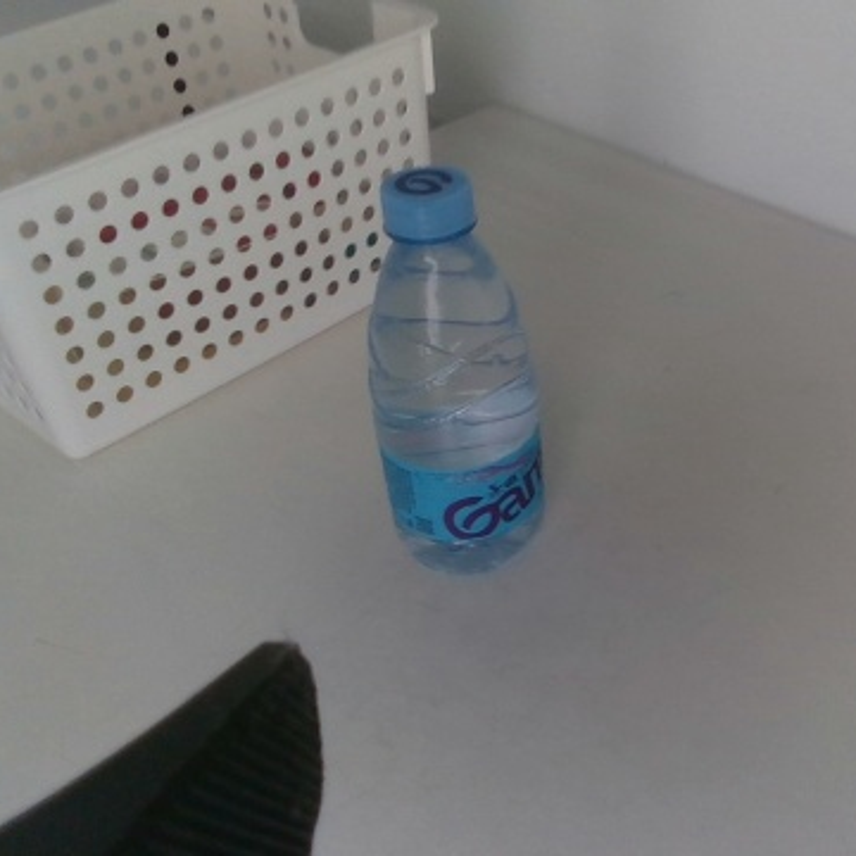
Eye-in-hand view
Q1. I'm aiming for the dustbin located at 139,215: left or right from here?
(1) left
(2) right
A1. (1)

